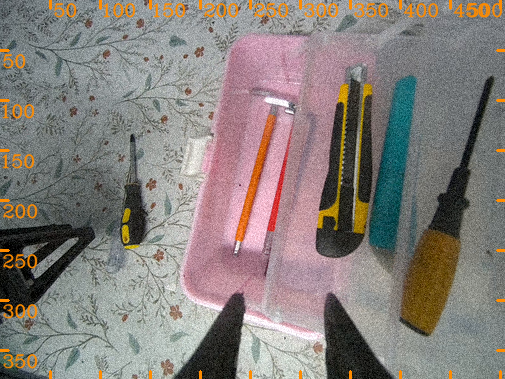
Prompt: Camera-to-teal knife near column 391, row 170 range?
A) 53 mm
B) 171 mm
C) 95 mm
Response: B

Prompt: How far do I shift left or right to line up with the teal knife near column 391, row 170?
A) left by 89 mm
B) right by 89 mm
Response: B

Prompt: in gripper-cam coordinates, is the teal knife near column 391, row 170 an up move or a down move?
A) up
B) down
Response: A

